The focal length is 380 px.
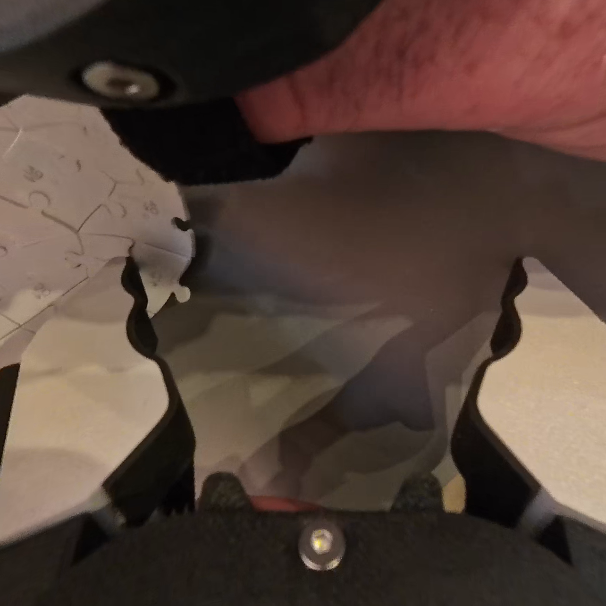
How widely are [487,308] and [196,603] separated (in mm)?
120

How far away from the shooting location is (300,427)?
0.146 meters

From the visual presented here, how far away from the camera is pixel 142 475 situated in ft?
0.221

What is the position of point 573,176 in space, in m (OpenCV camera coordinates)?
(0.092, -0.043, 0.121)

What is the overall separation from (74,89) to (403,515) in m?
0.062

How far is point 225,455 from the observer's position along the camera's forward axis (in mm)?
150

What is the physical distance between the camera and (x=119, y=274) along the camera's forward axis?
0.110 metres

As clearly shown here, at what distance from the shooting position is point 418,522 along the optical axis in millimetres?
52

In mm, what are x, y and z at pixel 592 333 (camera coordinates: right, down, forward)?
(67, 7, 84)

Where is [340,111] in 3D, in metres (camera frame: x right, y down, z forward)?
(0.005, -0.027, 0.052)

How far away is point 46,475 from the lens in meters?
0.065

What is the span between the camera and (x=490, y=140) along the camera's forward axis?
121 mm

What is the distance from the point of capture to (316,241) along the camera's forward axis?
0.133 meters

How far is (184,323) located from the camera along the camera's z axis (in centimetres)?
14.2
